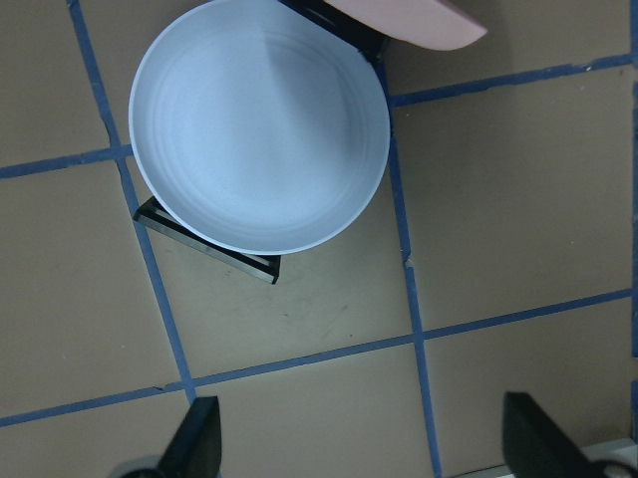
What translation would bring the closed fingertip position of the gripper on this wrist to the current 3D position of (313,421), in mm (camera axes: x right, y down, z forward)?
(-21, 136, 333)

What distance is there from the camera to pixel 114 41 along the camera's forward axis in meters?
0.38

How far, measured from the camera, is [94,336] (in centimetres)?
44.3

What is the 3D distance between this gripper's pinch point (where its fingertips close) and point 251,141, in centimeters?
27.7

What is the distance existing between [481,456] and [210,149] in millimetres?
449

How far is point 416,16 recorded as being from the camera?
0.820ft

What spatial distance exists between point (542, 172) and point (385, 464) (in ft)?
1.16

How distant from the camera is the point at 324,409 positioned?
490 mm

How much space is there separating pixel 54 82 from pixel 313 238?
251 mm

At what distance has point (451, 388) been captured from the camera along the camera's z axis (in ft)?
1.64

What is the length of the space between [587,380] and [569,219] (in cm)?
19.3

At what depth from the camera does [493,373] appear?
500 millimetres

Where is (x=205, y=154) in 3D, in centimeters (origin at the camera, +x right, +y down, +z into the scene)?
(-9.6, -7.2, 38.5)

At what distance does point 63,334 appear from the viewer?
0.44m

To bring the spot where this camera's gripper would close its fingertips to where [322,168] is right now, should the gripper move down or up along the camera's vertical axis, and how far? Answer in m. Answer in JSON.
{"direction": "up", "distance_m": 0.119}

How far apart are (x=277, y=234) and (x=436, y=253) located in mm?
169

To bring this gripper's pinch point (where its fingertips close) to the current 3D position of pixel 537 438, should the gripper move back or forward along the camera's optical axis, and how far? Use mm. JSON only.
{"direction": "back", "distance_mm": 40}

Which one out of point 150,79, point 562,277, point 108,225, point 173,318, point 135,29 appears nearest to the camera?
point 150,79

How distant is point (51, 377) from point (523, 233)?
48.6 cm

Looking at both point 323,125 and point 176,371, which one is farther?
point 176,371

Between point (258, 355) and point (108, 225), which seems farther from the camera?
point (258, 355)

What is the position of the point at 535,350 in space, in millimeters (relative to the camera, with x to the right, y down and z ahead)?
(231, 118, 498)

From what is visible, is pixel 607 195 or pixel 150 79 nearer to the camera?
pixel 150 79

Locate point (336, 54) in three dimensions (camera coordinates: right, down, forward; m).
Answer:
(0.012, -0.150, 0.371)

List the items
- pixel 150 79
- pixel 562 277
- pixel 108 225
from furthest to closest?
pixel 562 277
pixel 108 225
pixel 150 79

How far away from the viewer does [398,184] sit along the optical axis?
43.5cm

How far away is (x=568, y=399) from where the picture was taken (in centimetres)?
52.0
